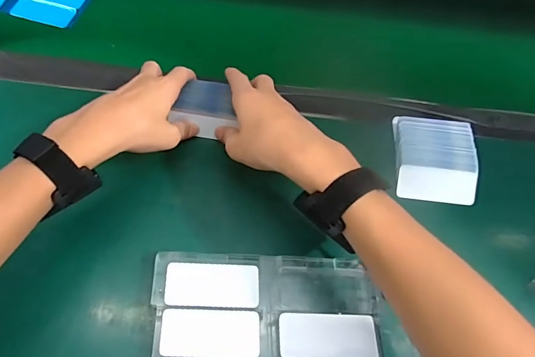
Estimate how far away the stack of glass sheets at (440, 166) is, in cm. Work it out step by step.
Edges: (433, 118), (433, 202)
Real span ~ 9.1 cm
Apparent span = 202 - 118 = 84 px
Focal length ~ 400 px
Distance = focal length * real span / apparent span = 400 * 9.1 / 84 = 43.3 cm
